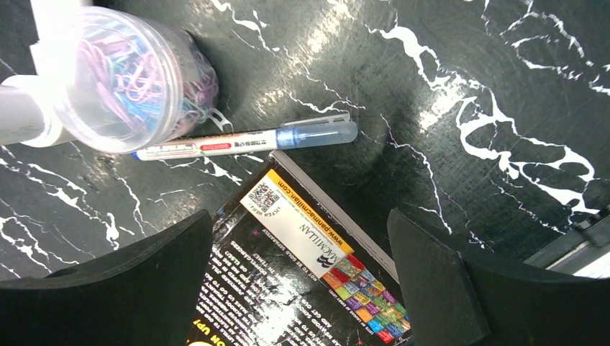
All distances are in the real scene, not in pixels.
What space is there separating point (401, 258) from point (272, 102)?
107 millimetres

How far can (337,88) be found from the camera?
6.64 inches

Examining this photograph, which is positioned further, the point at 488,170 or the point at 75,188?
the point at 75,188

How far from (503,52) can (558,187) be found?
78 millimetres

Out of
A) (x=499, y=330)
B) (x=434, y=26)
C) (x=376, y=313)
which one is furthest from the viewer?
(x=376, y=313)

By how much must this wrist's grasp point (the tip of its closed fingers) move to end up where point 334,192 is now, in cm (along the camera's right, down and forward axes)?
(1.9, -1.0, 3.7)

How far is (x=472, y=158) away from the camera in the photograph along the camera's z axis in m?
0.17

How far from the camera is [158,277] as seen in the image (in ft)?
0.30

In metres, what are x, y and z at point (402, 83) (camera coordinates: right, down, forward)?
(0.051, -0.049, 0.163)

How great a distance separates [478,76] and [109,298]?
17.6 cm

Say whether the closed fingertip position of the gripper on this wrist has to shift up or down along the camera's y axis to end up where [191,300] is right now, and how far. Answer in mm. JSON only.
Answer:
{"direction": "down", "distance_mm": 28}

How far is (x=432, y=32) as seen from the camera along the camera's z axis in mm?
154

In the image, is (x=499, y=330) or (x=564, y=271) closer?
(x=499, y=330)

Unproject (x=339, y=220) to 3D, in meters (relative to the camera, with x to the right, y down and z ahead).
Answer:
(0.019, 0.024, 0.171)

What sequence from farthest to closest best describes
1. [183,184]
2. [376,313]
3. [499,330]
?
[183,184] > [376,313] > [499,330]

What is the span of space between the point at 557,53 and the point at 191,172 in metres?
0.21

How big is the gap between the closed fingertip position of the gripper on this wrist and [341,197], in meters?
0.04

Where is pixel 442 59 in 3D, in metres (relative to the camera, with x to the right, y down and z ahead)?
(0.069, -0.059, 0.157)

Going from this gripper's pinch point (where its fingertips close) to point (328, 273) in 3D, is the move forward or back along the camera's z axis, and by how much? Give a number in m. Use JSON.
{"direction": "forward", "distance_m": 0.029}

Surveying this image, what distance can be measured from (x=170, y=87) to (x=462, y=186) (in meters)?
0.16

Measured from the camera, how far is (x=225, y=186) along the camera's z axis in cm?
19.6

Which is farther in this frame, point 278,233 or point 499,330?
point 278,233

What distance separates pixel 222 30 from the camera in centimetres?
16.8

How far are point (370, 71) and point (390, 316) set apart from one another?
0.449 feet

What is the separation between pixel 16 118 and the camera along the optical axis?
0.13m

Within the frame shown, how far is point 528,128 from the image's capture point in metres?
0.16

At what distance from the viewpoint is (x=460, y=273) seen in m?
0.08
